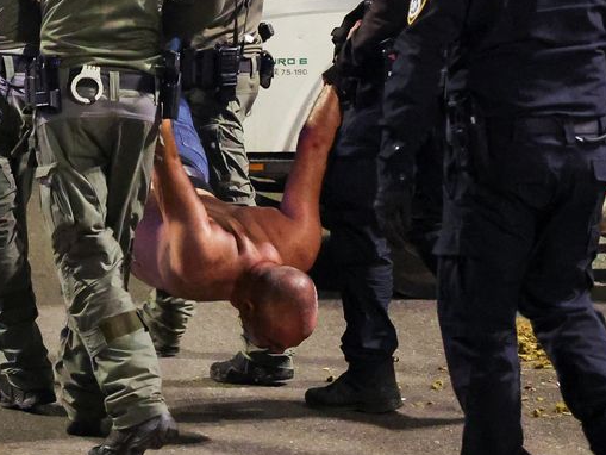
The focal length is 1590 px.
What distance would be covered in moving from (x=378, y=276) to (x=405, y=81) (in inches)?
69.7

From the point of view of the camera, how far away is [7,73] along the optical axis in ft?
20.4

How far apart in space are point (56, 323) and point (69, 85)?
108 inches

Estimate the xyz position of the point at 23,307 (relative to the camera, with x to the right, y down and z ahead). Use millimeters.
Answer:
(-1133, 325, 6388)

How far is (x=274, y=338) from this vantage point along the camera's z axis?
236 inches

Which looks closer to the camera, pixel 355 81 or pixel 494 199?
pixel 494 199

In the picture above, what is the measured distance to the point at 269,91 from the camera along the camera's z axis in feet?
28.4

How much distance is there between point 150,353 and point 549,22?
1.84m

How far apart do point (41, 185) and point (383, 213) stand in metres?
1.38

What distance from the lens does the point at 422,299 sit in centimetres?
856

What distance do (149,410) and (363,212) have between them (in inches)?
55.2

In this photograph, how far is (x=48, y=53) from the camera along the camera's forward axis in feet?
18.2

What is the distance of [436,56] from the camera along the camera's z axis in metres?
4.72

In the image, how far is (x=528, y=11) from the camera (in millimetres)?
4749

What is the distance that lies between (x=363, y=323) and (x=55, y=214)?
148 centimetres

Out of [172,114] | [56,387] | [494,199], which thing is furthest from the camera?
[56,387]

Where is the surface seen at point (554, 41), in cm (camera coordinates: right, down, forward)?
(75, -56, 478)

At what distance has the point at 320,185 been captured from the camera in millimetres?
6322

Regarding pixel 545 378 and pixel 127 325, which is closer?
pixel 127 325

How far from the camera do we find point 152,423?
5410mm

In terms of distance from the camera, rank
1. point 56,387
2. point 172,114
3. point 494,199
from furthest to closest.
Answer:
point 56,387
point 172,114
point 494,199

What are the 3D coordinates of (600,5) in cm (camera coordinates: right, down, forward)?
(90, -67, 484)
